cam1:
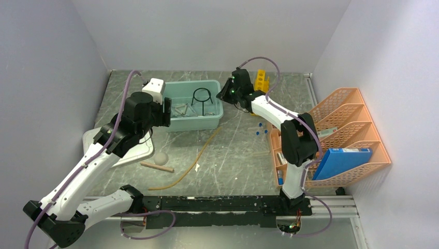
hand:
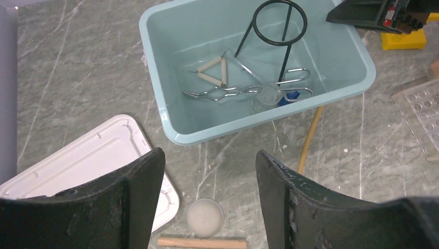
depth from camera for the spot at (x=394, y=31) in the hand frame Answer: 27.2 cm.
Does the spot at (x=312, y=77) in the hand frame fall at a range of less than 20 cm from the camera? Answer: No.
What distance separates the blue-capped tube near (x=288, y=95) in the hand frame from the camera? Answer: 42.0 cm.
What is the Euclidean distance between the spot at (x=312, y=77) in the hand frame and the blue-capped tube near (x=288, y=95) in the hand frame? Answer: 5.3 cm.
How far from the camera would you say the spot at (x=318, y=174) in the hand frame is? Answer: 40.3 cm.
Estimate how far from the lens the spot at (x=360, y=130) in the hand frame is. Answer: 41.8 cm.
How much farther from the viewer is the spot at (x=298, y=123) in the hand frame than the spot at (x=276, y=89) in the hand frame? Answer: 7.7 cm.
